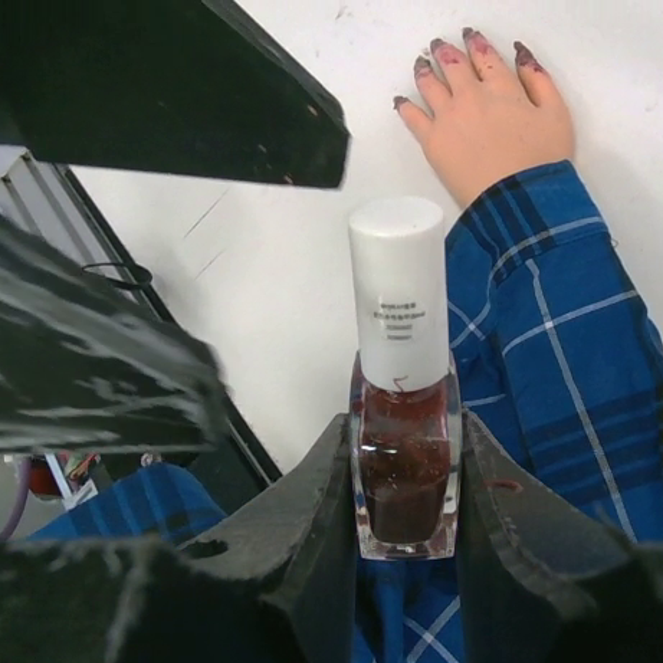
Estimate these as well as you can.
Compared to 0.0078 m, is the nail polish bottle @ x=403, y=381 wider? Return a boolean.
true
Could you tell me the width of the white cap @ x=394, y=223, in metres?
about 0.014 m
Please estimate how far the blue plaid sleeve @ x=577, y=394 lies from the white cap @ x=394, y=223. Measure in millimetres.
about 201 mm
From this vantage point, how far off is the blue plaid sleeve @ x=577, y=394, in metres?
about 0.276 m
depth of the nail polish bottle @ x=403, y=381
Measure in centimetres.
about 10.8 cm
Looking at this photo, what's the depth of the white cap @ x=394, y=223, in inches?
about 3.7 in
